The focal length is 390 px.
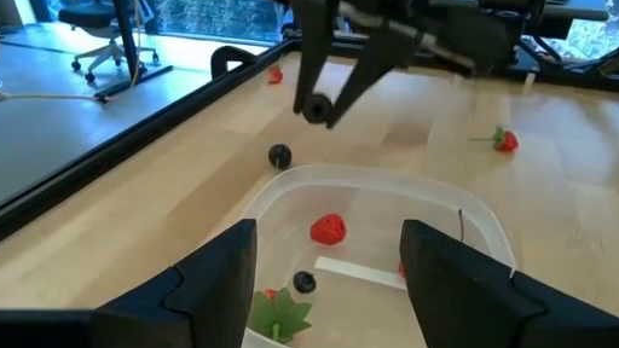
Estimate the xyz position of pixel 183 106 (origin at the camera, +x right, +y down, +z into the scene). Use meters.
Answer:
(-0.158, -0.084, 0.483)

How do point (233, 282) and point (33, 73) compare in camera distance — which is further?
point (33, 73)

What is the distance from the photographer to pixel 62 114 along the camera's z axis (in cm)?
221.3

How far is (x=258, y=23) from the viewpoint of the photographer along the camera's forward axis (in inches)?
128.06

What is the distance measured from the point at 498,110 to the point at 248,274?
53.3 cm

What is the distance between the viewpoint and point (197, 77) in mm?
2755

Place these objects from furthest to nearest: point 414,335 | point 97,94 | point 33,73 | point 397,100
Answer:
1. point 33,73
2. point 97,94
3. point 397,100
4. point 414,335

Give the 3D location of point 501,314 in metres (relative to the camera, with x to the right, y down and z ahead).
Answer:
(0.031, 0.023, 0.064)

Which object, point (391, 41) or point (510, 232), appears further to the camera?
point (510, 232)

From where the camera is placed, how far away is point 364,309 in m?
0.254

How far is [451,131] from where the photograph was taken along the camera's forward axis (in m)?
0.484

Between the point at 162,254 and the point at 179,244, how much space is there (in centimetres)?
1.4

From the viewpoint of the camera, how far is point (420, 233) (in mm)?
95

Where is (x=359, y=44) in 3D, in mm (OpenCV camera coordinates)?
(94, -247, 742)

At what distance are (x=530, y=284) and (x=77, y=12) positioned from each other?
3.149 meters

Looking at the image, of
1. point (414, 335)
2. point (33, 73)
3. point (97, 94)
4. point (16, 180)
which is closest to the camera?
point (414, 335)

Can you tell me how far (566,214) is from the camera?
35.1 centimetres

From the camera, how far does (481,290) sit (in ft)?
0.228

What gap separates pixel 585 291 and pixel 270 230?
226 mm

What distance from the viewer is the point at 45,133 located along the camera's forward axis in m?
2.008

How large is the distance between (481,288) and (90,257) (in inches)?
11.51

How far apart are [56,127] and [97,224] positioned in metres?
2.144

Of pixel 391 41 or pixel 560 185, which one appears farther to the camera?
pixel 560 185
